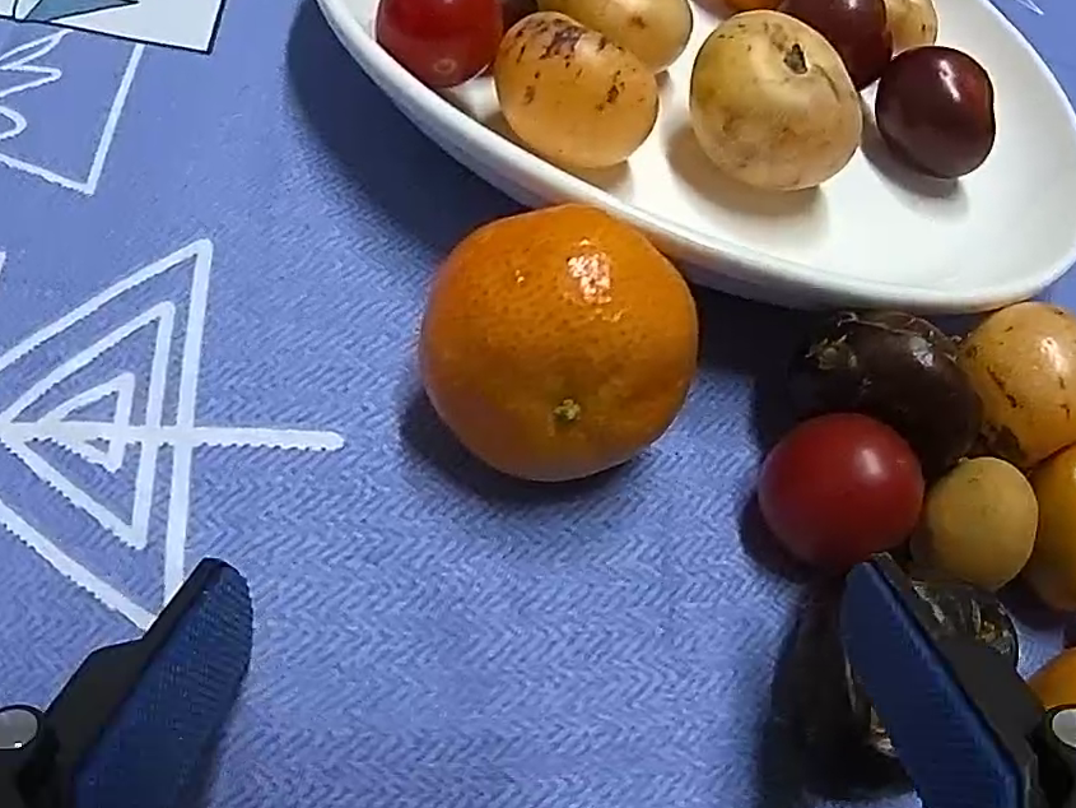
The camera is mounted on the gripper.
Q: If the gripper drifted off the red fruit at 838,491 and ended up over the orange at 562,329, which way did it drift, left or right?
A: Left
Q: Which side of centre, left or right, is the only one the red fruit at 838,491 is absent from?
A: Left
